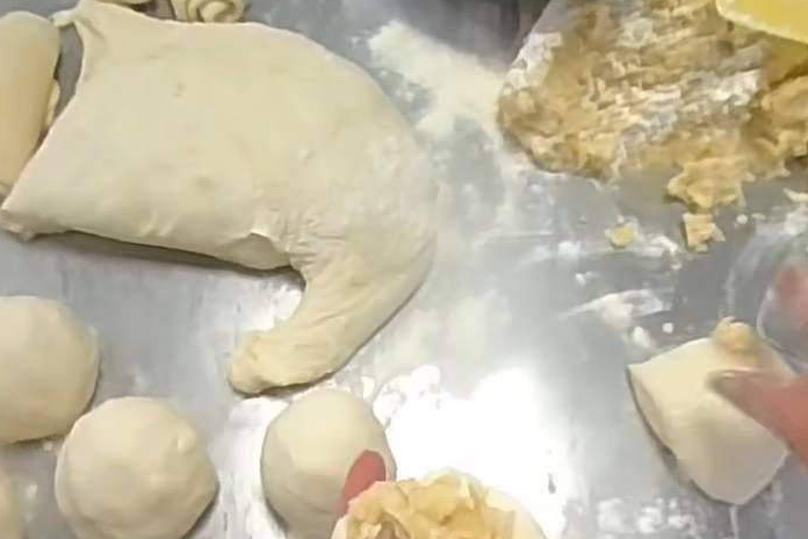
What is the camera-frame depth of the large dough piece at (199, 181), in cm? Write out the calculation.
Edge pixels: (56, 14), (428, 273)
Real size parallel to the image plane ≈ 30.1 cm
Size in the image = √((428 - 56)² + (273 - 14)²) = 453 px
Focal length ≈ 870 px
Depth = focal length × real size / size in the image = 870 × 30.1 / 453 = 57.8 cm
